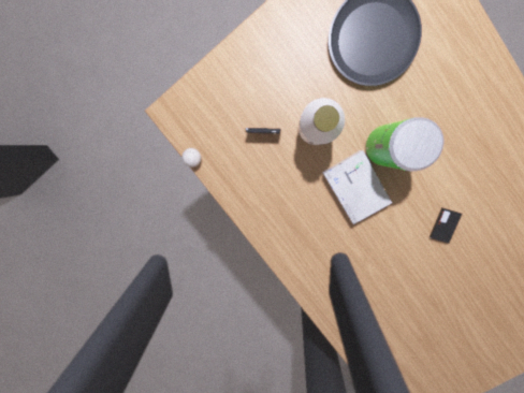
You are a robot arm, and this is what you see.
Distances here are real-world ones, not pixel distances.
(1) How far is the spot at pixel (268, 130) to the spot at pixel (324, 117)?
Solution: 13.0 centimeters
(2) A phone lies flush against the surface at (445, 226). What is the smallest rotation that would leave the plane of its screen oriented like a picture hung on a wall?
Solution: 90 degrees
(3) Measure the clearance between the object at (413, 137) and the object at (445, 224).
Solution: 11.2 centimeters
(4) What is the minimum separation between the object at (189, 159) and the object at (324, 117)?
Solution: 17.0 centimeters
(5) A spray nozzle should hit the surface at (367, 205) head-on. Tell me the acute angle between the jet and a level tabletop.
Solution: 90 degrees
